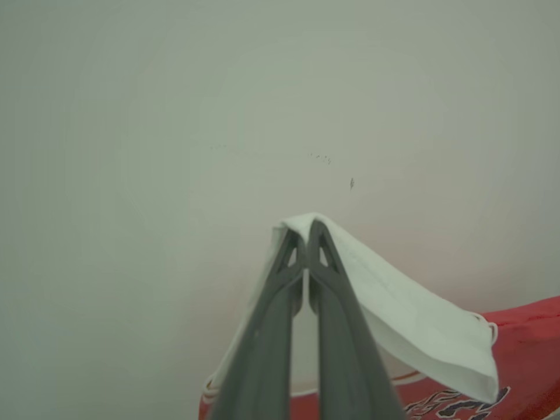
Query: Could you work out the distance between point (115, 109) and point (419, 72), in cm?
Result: 23.2
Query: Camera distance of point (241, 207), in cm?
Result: 21.5
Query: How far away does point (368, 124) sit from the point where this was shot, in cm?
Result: 22.7
